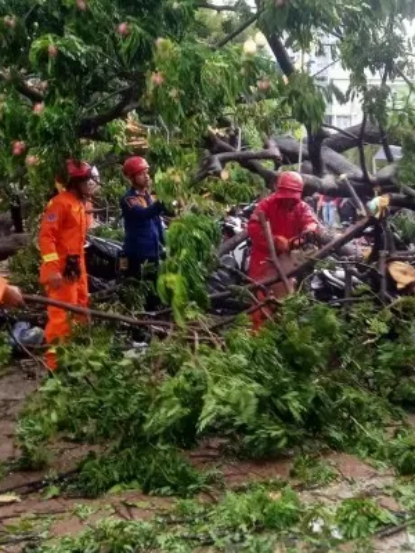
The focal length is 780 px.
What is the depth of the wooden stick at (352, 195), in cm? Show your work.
Opposite edges: (340, 174), (363, 216)
Real size ≈ 40.7 cm
Size in the image = sqrt((363 - 340)^2 + (216 - 174)^2) = 48 px
Distance = focal length * real size / size in the image = 780 * 40.7 / 48 = 661.4 cm
